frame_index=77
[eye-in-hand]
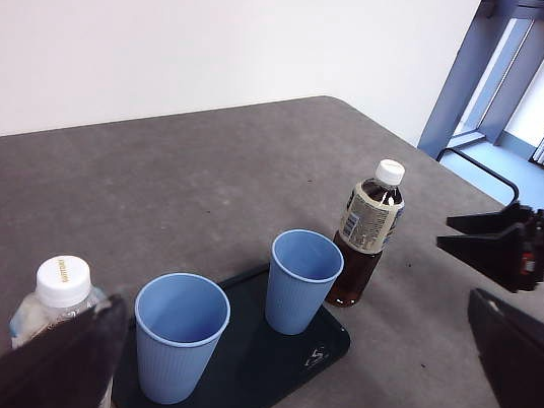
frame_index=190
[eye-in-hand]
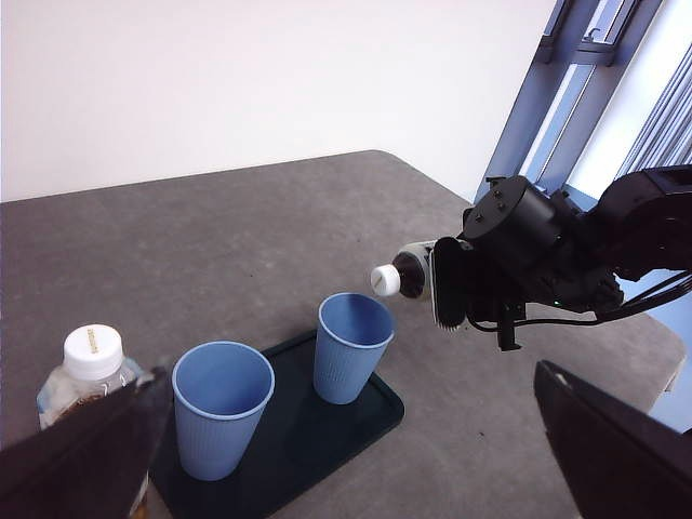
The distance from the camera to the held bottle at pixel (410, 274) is 18.9 inches.
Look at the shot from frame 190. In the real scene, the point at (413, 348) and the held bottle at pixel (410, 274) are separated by 9.0 inches, point to point.
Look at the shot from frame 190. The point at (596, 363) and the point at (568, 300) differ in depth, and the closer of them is the point at (568, 300).
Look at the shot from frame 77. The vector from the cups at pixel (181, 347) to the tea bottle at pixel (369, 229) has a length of 10.2 inches.
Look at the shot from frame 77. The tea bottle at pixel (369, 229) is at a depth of 21.5 inches.
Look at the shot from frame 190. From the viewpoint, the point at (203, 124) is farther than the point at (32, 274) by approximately 10.2 inches.
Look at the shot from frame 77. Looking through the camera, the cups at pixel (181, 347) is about 15.7 inches away.
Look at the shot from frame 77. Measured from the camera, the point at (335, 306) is 24.7 inches away.
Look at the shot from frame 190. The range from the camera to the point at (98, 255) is 26.4 inches.
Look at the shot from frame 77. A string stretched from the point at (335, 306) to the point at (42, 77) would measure 22.5 inches.
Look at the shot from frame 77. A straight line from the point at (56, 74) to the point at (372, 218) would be 22.0 inches long.
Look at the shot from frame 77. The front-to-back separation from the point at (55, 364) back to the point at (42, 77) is 25.6 inches.
